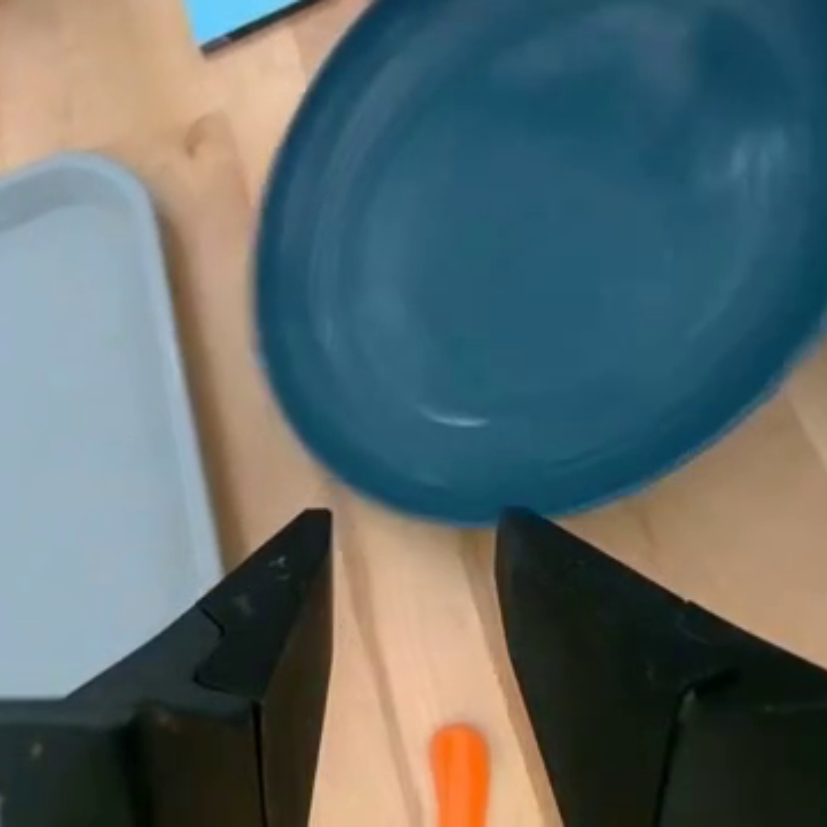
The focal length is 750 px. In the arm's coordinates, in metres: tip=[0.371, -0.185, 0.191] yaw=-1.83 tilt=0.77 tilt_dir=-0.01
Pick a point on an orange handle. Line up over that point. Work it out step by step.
Orange handle: at (458, 770)
Spot straight below the gripper: (495, 658)
Error right in the picture ≈ -0.016 m
Error up in the picture ≈ -0.040 m
Picture right, in the arm's axes = (cos(yaw), sin(yaw)) = (cos(-1.83), sin(-1.83)) = (-0.256, -0.967)
Picture up, in the arm's axes = (-sin(yaw), cos(yaw)) = (0.967, -0.256)
Move = error right × picture right + error up × picture up = -0.016 × (-0.256, -0.967) + (-0.040) × (0.967, -0.256) = (-0.035, 0.026) m
Goal = tip + move = (0.371, -0.185) + (-0.035, 0.026) = (0.336, -0.159) m
Distance to move = √((-0.035)² + 0.026²) = 0.044 m
Lined up before the move (within 0.02 m)? 0.044 ≥ 0.02, so no
